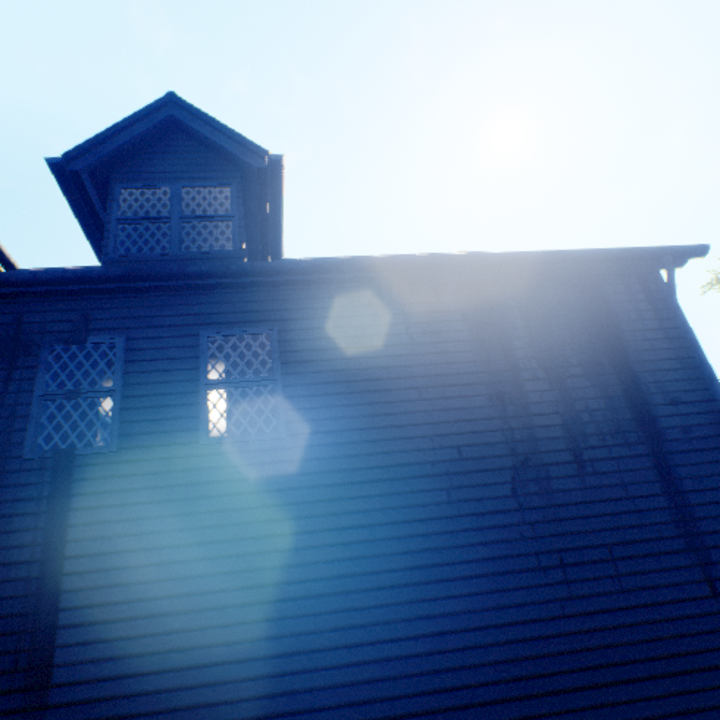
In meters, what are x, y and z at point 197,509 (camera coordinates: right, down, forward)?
(-1.87, 1.70, 5.18)

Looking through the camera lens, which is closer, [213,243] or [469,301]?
[469,301]

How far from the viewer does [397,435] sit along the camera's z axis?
19.6ft

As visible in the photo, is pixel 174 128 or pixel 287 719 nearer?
pixel 287 719

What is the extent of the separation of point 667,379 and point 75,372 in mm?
8198

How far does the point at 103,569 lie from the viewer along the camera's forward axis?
4.75 m

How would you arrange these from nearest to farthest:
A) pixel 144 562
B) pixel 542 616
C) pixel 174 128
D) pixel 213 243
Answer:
pixel 144 562
pixel 542 616
pixel 174 128
pixel 213 243

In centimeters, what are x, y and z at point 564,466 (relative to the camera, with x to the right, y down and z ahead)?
(255, 135, 616)

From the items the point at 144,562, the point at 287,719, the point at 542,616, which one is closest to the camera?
the point at 287,719

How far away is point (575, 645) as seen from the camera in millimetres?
5214

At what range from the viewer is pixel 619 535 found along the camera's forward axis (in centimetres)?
586

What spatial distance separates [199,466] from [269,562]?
137 centimetres

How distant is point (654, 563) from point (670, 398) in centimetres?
230

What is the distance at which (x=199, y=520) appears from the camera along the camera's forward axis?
5.13 metres

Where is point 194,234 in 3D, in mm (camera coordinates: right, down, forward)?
(-3612, -2723, 9971)

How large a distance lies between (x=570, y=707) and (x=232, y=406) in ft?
16.4

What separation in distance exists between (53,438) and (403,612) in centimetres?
470

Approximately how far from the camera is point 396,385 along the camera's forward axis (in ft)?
20.7

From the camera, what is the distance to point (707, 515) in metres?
6.17

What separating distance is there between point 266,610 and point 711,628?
495cm

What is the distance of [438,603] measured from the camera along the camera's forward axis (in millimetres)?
5170

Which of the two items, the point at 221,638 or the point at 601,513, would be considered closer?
the point at 221,638

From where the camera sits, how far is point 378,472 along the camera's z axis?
18.8 feet
